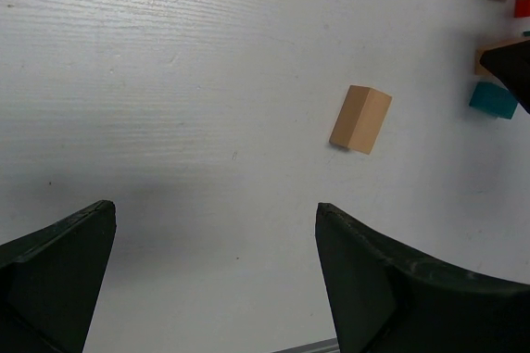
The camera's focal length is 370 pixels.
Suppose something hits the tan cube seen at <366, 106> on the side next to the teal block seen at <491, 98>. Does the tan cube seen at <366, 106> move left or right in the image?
left

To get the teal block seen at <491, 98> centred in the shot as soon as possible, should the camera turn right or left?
right

